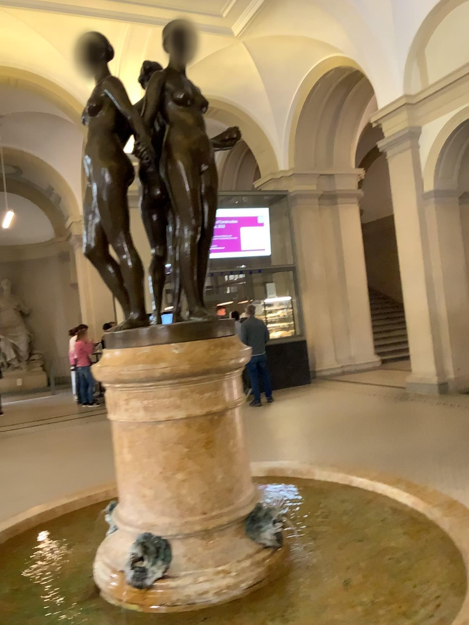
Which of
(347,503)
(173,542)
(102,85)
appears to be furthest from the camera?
(347,503)

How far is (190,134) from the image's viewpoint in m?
1.66

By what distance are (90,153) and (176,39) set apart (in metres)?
0.47

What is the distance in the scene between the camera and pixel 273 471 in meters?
2.58

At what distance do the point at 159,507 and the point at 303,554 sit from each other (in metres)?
0.59

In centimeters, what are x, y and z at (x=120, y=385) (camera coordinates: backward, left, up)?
(-158, 35, -23)

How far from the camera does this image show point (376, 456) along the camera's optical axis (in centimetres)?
269

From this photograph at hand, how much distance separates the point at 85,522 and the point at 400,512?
1.41 m

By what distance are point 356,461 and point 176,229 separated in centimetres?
152

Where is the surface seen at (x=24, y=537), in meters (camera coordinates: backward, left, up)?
(-2.23, 0.90, -0.97)

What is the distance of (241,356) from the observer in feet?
5.48

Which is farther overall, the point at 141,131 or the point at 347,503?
the point at 347,503

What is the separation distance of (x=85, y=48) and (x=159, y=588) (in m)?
1.66

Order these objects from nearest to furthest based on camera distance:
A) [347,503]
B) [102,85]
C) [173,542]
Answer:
[173,542] → [102,85] → [347,503]

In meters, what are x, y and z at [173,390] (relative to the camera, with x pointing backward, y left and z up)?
(-1.56, 0.19, -0.24)

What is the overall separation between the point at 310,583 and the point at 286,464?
945mm

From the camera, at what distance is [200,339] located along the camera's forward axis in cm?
160

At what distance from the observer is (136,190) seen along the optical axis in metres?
1.72

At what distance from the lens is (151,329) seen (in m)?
1.64

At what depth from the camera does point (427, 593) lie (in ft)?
5.00

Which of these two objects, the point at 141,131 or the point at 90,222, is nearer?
the point at 141,131

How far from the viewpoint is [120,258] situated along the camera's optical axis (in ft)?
5.51
